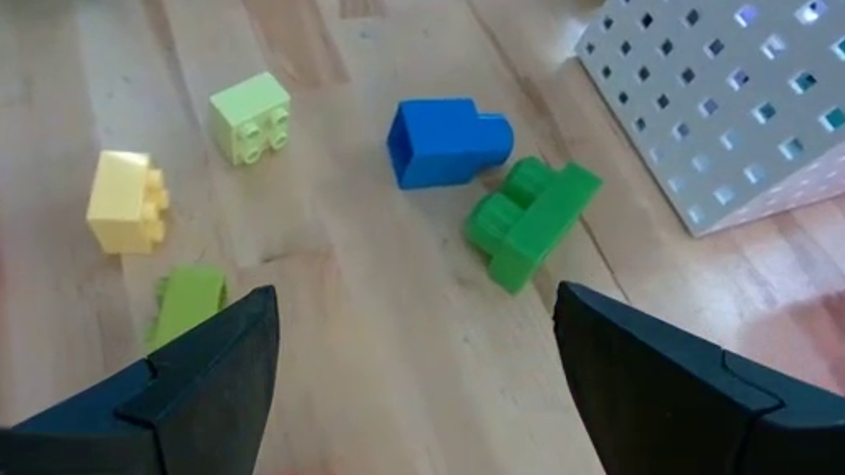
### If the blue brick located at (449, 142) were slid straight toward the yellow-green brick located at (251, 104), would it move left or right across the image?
Left

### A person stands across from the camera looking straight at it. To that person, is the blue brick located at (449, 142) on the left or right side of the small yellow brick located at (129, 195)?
Left

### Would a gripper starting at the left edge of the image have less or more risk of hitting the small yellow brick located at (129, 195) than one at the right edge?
More

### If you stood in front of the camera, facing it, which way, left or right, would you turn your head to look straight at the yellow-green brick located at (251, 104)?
Right

